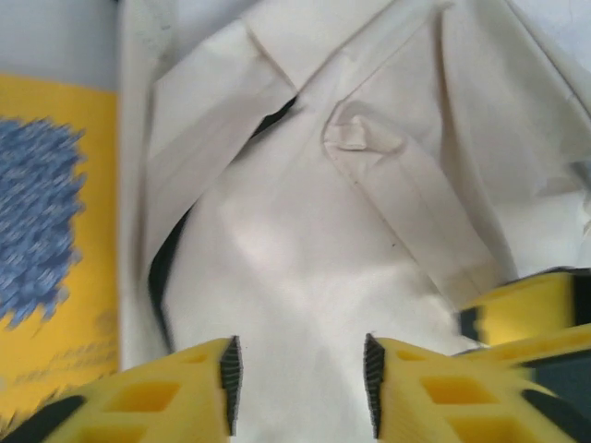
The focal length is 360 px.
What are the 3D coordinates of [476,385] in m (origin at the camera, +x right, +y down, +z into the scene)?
(0.034, 0.031, 0.067)

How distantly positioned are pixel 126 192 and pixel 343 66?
155mm

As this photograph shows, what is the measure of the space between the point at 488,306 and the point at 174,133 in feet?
0.654

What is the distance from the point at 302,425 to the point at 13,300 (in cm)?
15.9

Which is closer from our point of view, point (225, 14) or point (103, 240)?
point (103, 240)

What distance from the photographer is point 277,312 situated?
0.209 metres

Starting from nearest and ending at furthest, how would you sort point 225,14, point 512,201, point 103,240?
1. point 103,240
2. point 225,14
3. point 512,201

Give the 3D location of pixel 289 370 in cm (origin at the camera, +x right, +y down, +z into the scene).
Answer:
(-0.4, 8.6, 20.9)

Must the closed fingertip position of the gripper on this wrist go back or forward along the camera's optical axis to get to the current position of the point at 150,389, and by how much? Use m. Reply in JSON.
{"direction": "back", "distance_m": 0.021}

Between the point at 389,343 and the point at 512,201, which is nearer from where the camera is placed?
the point at 389,343

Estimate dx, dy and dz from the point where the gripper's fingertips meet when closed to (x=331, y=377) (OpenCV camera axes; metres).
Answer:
(0.020, 0.060, 0.126)

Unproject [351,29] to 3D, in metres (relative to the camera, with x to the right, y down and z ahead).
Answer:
(0.036, -0.126, 0.238)

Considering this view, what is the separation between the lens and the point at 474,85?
28.2cm

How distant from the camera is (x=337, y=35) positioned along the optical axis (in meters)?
0.234

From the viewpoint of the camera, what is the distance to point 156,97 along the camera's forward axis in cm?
17.9

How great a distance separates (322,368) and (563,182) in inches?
11.23

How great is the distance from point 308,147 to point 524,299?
0.153 meters

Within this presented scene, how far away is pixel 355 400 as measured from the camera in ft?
0.740

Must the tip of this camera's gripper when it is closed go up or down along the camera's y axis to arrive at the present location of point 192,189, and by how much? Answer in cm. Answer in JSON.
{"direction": "up", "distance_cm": 5.0}

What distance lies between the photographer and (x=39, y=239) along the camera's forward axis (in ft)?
0.488

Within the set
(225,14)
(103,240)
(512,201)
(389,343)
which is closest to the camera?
(389,343)

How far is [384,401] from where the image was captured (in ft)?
0.250

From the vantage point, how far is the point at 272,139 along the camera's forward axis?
21.9cm

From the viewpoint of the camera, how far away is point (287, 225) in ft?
0.719

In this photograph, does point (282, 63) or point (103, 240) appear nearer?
point (103, 240)

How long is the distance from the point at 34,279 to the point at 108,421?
11.6 centimetres

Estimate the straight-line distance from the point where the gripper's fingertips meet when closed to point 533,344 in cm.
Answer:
10.4
